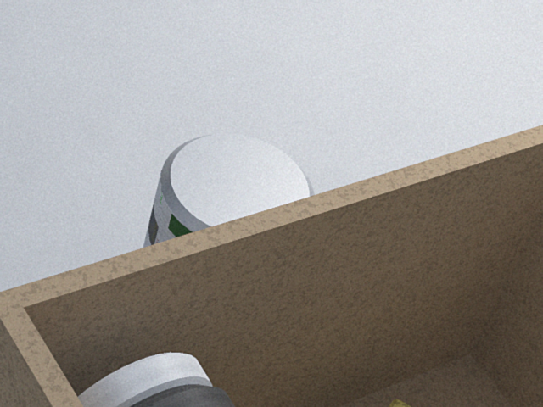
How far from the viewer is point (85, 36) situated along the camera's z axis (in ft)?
2.98

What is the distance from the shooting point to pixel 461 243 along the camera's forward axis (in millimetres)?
693

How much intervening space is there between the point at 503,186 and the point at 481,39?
13.36 inches

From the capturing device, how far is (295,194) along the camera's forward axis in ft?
2.28

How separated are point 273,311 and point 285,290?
0.01 meters

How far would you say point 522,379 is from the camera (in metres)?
0.76

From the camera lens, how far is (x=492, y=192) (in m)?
0.67

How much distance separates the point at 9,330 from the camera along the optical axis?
1.730ft

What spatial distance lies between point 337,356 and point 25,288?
20.9 cm

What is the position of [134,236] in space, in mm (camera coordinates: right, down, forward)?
(-74, 18, 803)

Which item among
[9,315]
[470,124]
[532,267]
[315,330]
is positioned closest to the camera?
[9,315]

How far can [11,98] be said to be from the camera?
0.86 m

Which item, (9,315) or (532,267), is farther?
(532,267)

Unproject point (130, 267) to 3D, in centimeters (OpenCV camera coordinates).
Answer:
(-5.3, 2.4, 56.0)

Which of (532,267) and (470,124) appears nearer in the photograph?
(532,267)

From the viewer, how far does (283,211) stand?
1.964 feet

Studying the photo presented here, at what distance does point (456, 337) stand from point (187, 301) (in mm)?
218

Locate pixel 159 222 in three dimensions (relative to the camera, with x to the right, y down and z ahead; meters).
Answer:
(-0.052, 0.009, 0.690)

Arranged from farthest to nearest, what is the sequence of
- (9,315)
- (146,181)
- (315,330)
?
(146,181) → (315,330) → (9,315)

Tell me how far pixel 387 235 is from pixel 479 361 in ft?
0.55

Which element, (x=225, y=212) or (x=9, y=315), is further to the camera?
(x=225, y=212)

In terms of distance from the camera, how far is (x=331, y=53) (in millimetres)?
950

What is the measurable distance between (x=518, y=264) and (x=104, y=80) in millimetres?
285
